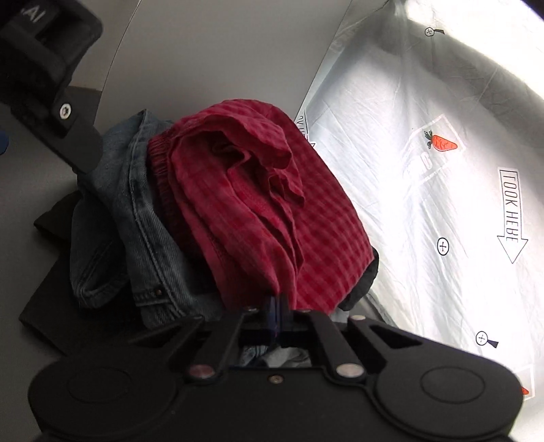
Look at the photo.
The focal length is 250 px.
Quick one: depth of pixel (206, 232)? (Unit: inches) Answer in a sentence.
From the viewpoint of this photo, pixel (206, 232) is 6.4in away.
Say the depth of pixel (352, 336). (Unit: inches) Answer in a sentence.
The depth of pixel (352, 336) is 3.3in.
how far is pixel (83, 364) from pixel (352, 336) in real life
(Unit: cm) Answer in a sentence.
The 3D distance between pixel (352, 336) and pixel (83, 364) comes to 8.8cm.
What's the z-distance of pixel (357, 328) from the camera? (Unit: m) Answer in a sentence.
The distance from the camera to pixel (357, 328) is 0.080m.
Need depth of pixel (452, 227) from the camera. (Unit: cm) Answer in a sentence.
The distance from the camera to pixel (452, 227) is 35.1cm.
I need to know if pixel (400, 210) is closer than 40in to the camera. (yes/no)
yes
